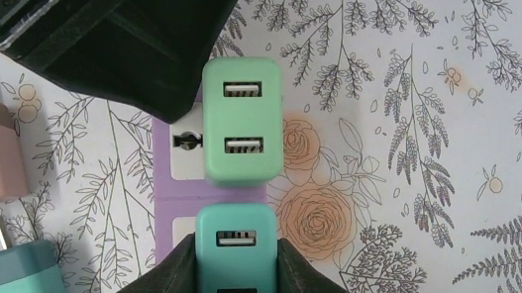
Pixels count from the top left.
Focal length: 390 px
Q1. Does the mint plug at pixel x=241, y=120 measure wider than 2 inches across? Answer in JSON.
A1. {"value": false}

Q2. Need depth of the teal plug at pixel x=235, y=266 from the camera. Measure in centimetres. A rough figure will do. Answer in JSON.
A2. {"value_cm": 12}

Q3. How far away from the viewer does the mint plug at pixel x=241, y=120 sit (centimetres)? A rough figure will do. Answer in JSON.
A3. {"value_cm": 12}

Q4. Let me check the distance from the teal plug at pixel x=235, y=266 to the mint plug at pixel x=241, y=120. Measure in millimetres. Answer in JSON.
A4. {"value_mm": 46}

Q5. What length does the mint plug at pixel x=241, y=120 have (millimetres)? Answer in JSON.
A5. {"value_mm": 40}

